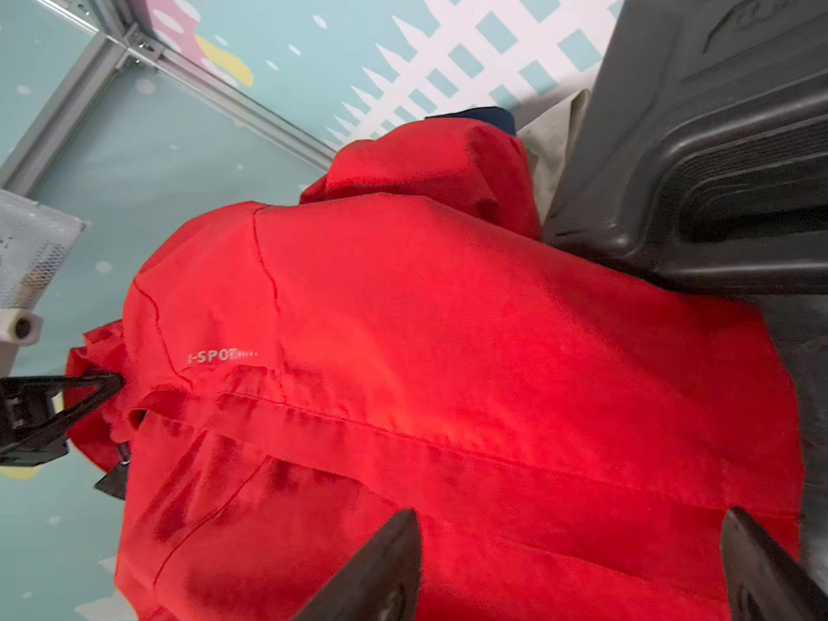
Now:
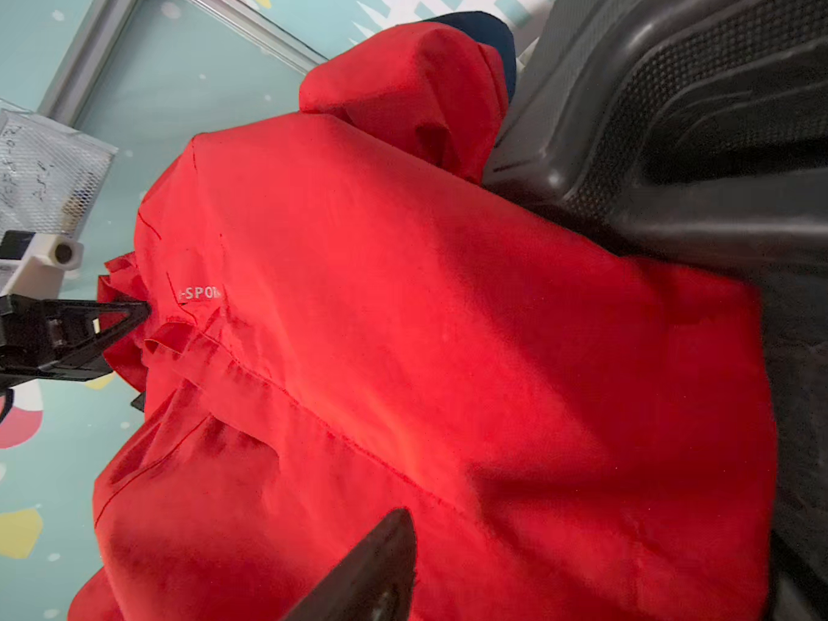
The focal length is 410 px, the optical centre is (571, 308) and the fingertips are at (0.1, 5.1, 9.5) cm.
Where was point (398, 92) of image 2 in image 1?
[453, 175]
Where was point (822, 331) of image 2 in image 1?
[808, 333]
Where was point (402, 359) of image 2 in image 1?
[526, 375]
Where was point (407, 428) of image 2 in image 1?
[536, 424]
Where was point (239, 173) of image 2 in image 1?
[327, 244]
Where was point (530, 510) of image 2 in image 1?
[639, 460]
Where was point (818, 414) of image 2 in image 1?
[813, 386]
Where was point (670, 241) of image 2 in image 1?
[711, 278]
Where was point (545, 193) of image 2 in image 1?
[612, 250]
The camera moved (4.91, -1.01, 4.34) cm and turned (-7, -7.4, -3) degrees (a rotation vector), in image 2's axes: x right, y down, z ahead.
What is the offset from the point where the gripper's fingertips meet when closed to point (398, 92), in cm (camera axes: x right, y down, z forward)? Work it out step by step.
Same point in image 1: (453, 175)
Lens distortion: small
Without the rotation = (453, 175) rotated by (7, 7.4, 3) degrees = (513, 117)
Parallax in x = 513 - 398 = 115 px
Pixels from centre = 513 - 571 = -58 px
Depth = (focal length * move right - pixels from centre * move ahead) / parallax = (410 * 4.91 - (-58) * 4.34) / 115 = (2013.1 - (-251.72)) / 115 = 2264.82 / 115 = 19.7 cm
Right of the camera ≈ -8.3 cm
Down from the camera ≈ -9.6 cm
Offset = (right, down, depth) - fingertips = (-8.3, -9.6, 19.7) - (0.1, 5.1, 9.5) = (-8.4, -14.7, 10.2) cm
Between the fingers? no
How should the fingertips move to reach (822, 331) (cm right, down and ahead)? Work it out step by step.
Same point in image 1: (808, 333)
Lens distortion: small
Without the rotation = (808, 333) rotated by (7, 7.4, 3) degrees = (884, 298)
Parallax in x = 884 - 822 = 62 px
Pixels from centre = 884 - 571 = 313 px
Depth = (focal length * move right - pixels from centre * move ahead) / parallax = (410 * 4.91 - 313 * 4.34) / 62 = (2013.1 - 1358.42) / 62 = 654.68 / 62 = 10.6 cm
Right of the camera = (x - centre x) * depth / focal length = (822 - 571) * 10.6 / 410 = 6.5 cm
Down from the camera = (y - centre y) * depth / focal length = (331 - 308) * 10.6 / 410 = 0.6 cm
Offset = (right, down, depth) - fingertips = (6.5, 0.6, 10.6) - (0.1, 5.1, 9.5) = (6.4, -4.5, 1.1) cm
Between the fingers? no
